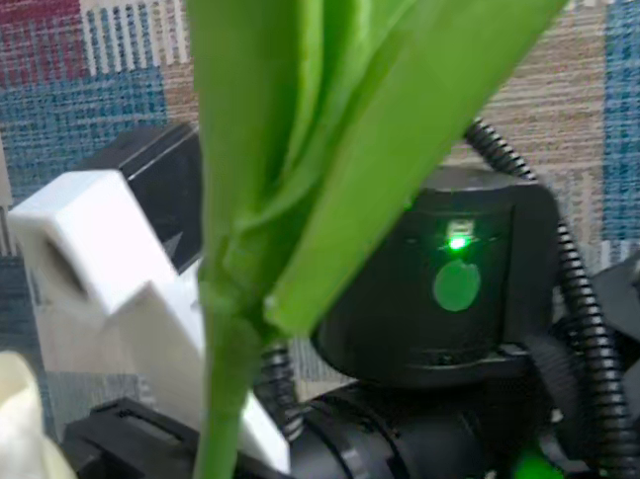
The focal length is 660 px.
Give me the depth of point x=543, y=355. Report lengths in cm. 23.0
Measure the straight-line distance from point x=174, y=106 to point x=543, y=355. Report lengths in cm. 52.2
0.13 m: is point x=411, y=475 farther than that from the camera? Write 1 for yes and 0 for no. 1
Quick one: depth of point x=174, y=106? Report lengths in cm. 67.3
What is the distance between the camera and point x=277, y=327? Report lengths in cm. 7.9
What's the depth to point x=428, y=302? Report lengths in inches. 8.4
